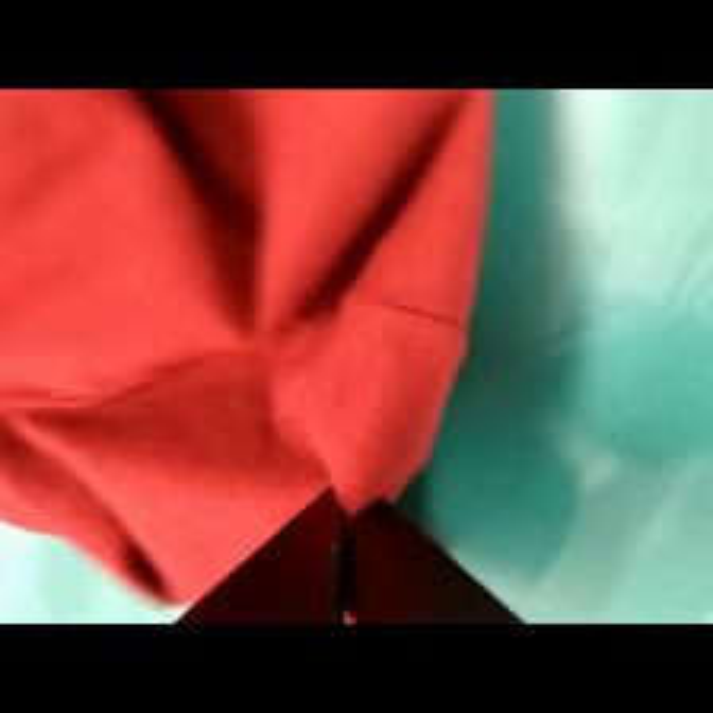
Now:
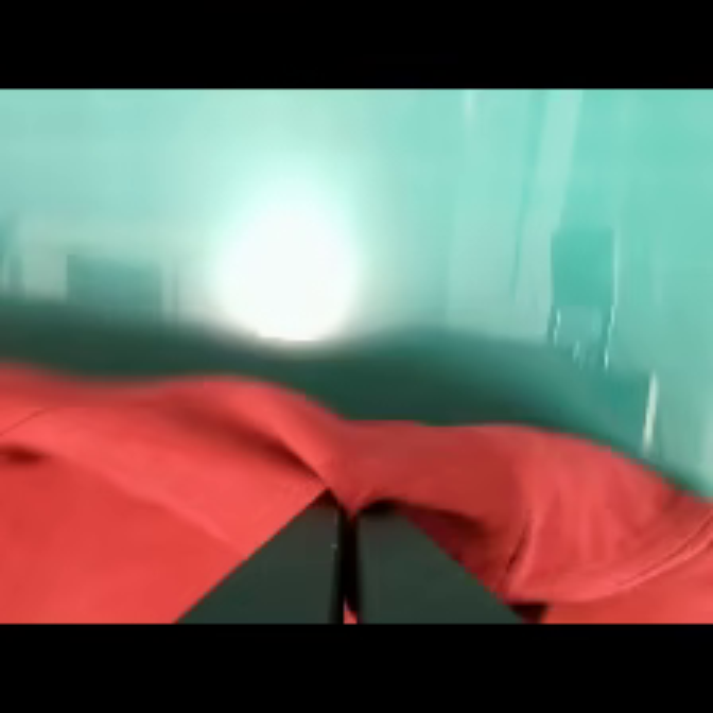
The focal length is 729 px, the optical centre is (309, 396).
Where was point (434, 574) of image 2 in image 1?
on the gripper
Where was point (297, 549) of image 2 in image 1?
on the gripper
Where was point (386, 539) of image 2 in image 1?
on the gripper
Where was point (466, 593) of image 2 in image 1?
on the gripper
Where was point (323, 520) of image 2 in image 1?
on the gripper
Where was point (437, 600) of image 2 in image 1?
on the gripper
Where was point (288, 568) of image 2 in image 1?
on the gripper
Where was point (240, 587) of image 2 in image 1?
on the gripper
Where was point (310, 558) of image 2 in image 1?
on the gripper
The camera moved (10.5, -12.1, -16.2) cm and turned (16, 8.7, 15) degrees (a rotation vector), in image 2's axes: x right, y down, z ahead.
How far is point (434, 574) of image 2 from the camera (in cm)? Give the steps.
Match in image 1: it moves with the camera, so can't triangulate
Estimated depth ≈ 11.7 cm
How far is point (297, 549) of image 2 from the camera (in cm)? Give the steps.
Match in image 1: it moves with the camera, so can't triangulate
Estimated depth ≈ 12.8 cm
